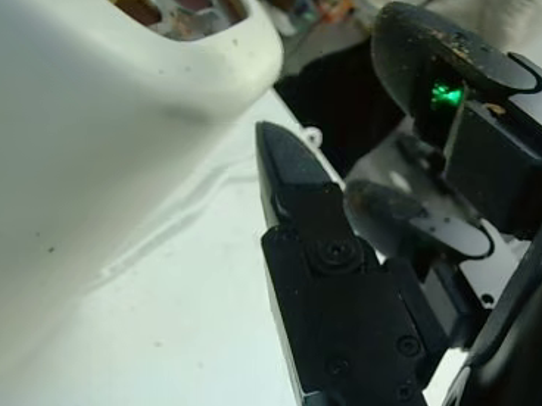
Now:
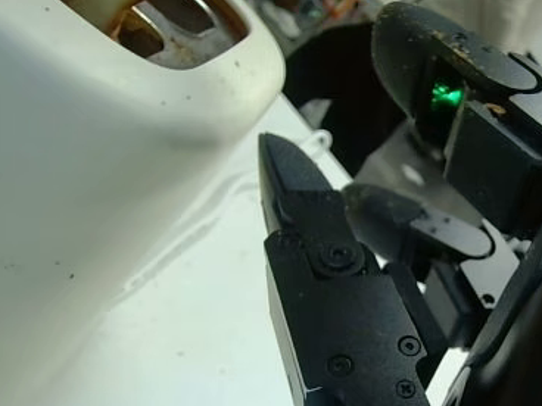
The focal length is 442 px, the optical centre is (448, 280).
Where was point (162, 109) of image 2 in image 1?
[160, 77]
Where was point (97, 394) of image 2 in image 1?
[71, 382]
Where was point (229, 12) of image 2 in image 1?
out of view
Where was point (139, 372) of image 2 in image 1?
[115, 361]
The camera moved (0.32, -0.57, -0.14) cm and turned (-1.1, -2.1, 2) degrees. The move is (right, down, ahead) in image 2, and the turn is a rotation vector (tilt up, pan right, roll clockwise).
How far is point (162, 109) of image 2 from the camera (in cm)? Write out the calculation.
In image 1: (160, 77)
Lens distortion: small
Corrected for the turn = (160, 77) rotated by (1.1, 2.1, -2) degrees = (173, 81)
Parallax in y = 81 - 109 = -28 px
Pixels from centre = 81 - 280 = -199 px
Depth = (focal length × move down - pixels from centre × move ahead) / parallax = (442 × (-0.57) - (-199) × (-0.14)) / (-28) = (-251.94 - 27.86) / (-28) = -279.8 / (-28) = 10.0 cm
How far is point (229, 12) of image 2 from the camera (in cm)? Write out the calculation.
In image 1: out of view, so can't triangulate
Depth by eye ≈ 16.5 cm
